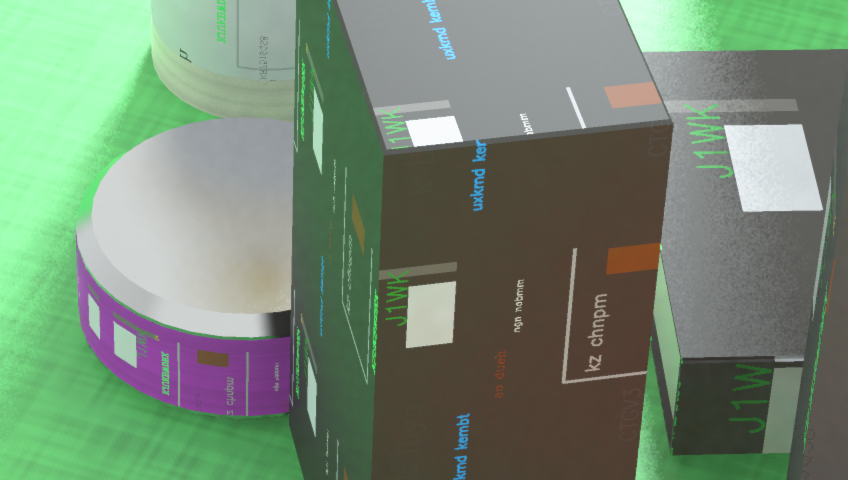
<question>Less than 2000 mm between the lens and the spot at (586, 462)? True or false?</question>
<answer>true</answer>
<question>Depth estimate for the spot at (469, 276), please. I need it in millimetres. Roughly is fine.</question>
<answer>~712 mm</answer>
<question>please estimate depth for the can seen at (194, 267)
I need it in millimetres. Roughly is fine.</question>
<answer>~847 mm</answer>
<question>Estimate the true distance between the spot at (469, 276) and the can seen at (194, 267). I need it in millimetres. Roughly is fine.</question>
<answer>~151 mm</answer>
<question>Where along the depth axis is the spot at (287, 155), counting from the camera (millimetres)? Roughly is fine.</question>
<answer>~882 mm</answer>
